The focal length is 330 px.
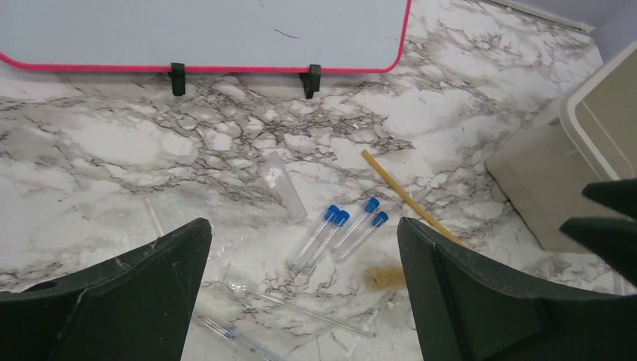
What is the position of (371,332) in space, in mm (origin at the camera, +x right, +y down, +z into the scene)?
(54, 161, 351)

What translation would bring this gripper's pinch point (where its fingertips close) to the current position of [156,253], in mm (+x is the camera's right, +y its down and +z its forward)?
(-43, 2, -50)

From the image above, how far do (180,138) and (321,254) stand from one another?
0.636ft

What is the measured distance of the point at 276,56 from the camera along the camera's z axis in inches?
14.32

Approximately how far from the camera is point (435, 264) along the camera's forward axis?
104 millimetres

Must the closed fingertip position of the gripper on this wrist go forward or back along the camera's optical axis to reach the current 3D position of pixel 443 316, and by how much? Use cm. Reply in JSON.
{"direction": "back", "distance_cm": 5.1}

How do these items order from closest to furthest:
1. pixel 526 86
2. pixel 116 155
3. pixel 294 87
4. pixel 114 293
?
pixel 114 293 → pixel 116 155 → pixel 294 87 → pixel 526 86

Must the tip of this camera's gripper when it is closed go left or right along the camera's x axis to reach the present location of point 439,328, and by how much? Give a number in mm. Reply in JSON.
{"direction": "right", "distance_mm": 44}

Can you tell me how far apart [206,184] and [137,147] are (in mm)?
77

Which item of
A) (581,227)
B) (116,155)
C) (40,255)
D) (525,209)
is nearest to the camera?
(581,227)

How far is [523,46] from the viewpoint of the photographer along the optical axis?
62.5 cm

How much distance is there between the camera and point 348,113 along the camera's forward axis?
1.402 feet

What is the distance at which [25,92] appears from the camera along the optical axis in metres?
0.30

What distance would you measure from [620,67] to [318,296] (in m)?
0.58

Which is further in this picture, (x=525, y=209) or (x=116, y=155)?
(x=525, y=209)

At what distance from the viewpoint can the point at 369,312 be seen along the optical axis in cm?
35.6

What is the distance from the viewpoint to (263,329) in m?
0.31

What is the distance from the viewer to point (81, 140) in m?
0.31

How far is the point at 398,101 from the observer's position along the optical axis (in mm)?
465

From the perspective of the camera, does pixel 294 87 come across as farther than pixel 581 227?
Yes

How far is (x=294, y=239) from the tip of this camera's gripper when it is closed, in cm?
20.7

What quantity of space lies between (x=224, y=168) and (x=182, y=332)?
0.810 feet

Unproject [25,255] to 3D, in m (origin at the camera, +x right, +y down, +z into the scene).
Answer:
(-0.246, 0.059, 0.267)

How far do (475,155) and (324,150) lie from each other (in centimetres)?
24.5

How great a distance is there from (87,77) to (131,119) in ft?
0.20

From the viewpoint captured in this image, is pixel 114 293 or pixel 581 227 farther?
pixel 581 227

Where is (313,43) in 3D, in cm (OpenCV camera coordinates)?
(-0.9, -16.1, 37.3)
